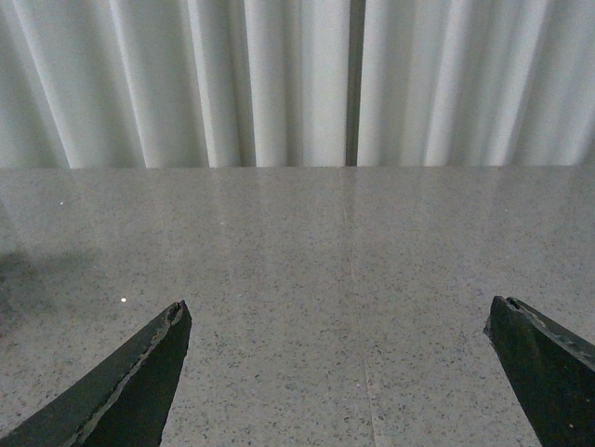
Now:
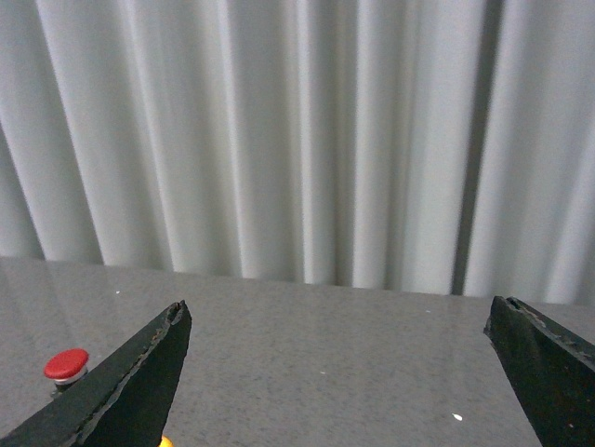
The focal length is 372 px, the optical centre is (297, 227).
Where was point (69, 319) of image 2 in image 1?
out of view
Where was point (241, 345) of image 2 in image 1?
[146, 214]
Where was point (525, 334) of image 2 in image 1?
on the gripper
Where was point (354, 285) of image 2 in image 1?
[259, 166]
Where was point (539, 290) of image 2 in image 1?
[420, 154]
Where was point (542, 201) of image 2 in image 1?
[418, 69]
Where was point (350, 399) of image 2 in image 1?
[249, 237]
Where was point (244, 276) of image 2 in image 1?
[148, 167]
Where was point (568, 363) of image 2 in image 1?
on the gripper
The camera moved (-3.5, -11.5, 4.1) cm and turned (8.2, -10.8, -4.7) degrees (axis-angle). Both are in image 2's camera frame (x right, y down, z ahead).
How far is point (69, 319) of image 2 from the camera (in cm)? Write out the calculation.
In image 1: out of view, so can't triangulate
Depth ≈ 56.1 cm
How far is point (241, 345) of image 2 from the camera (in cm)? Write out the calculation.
In image 1: (146, 214)
Lens distortion: small
Without the rotation = (146, 214) rotated by (-8.2, 10.8, 4.7) degrees = (222, 258)
Shift in y = 258 − 345 = -87 px
Pixels from centre = 258 − 227 = 31 px
Depth = (focal length × move down − pixels from centre × move ahead) / shift = (372 × (-11.5) − 31 × 4.1) / (-87) = (-4278 − 127.1) / (-87) = -4405.1 / (-87) = 50.6 cm
